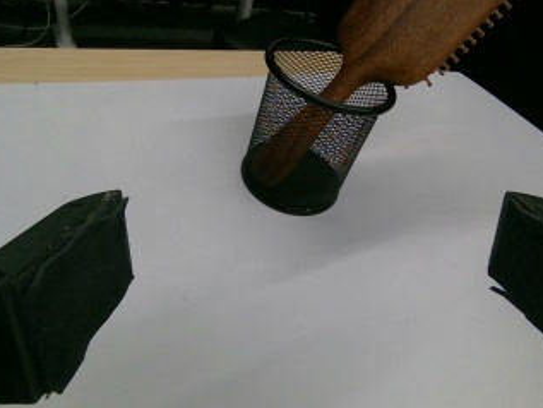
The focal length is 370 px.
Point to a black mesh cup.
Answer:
[309, 143]

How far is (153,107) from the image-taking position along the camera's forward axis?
13.08 inches

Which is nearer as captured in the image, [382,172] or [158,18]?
[382,172]

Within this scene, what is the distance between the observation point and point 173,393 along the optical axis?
0.595 feet

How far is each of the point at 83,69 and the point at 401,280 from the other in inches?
14.23

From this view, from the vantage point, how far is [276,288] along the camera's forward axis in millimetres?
236

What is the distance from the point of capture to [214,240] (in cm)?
25.0

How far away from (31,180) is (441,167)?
1.184 feet

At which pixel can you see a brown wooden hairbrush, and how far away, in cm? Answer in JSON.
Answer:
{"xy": [389, 40], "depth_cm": 23.9}

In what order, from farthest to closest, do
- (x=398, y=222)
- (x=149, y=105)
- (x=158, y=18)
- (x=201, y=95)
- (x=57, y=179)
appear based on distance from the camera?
(x=158, y=18) > (x=201, y=95) > (x=149, y=105) > (x=398, y=222) > (x=57, y=179)

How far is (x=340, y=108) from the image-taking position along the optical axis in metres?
0.21

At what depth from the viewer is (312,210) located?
0.28 metres

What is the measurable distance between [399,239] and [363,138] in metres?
0.10

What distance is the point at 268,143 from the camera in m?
0.26

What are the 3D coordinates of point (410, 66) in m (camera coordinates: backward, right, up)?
(-0.240, 0.091, 0.091)

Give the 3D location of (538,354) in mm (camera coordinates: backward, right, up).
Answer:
(-250, 187, -105)

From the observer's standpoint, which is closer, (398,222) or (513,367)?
(513,367)

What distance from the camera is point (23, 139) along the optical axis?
26.9 cm

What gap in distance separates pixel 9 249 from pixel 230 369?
0.508ft
